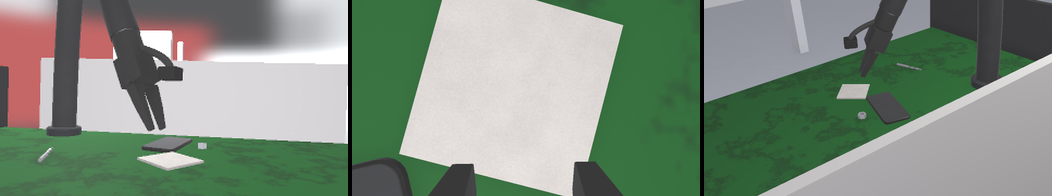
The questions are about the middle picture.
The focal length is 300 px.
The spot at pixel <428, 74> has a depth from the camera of 13.5 centimetres.
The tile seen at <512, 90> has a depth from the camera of 13.6 centimetres.
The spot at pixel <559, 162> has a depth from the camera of 13.7 centimetres.
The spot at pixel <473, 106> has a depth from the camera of 13.5 centimetres.
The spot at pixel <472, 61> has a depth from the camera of 13.6 centimetres.
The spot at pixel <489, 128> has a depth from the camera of 13.6 centimetres.
